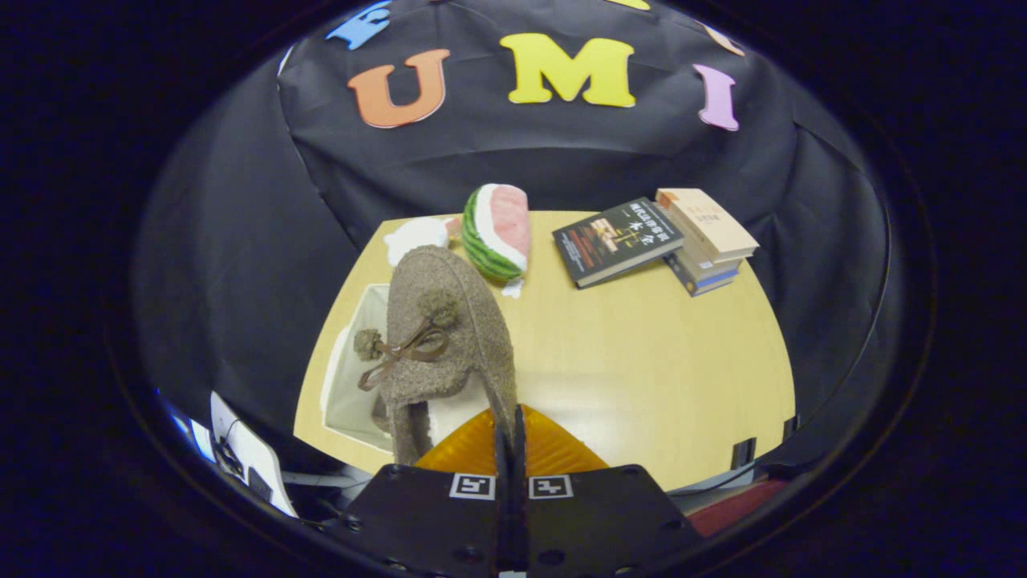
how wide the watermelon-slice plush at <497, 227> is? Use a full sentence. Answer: The watermelon-slice plush at <497, 227> is approximately 142 mm in width.
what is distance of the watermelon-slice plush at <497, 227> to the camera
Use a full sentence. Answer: The z-distance from the camera to the watermelon-slice plush at <497, 227> is 503 mm.
